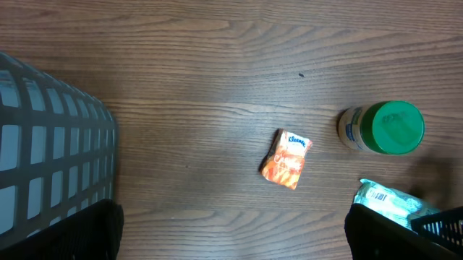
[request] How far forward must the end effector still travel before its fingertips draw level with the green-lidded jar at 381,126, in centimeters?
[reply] 18 cm.
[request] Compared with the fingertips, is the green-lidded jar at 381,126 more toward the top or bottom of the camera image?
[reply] Top.
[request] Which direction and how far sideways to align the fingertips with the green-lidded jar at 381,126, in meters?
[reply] Right 0.18 m.
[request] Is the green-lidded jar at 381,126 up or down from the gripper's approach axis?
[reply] Down.
